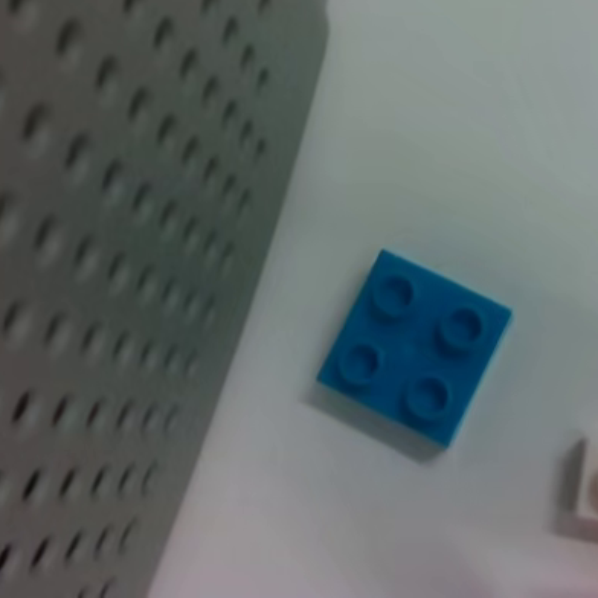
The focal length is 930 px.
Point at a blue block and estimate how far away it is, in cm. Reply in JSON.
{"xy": [411, 354], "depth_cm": 19.3}
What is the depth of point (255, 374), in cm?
20.5
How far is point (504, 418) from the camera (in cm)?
19.7
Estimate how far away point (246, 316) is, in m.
0.199
